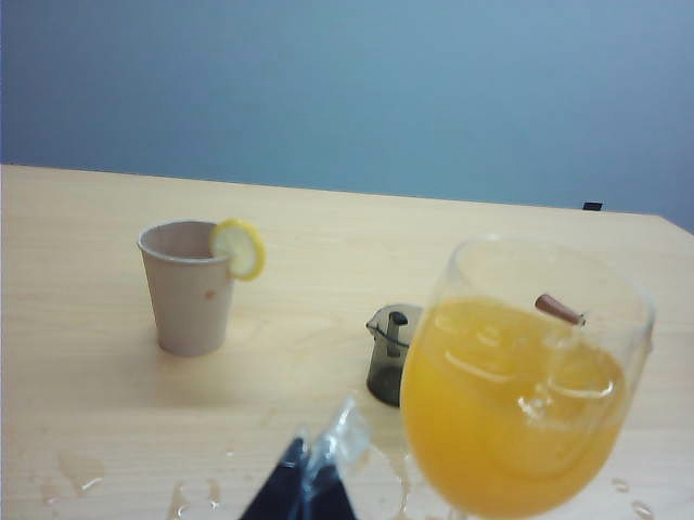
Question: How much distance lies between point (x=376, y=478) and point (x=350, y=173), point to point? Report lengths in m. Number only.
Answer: 1.67

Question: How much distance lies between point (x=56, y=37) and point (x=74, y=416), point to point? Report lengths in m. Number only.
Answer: 1.59

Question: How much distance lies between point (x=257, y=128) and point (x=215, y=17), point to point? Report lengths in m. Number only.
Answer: 0.36

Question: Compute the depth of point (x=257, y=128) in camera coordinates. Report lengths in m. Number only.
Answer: 1.75

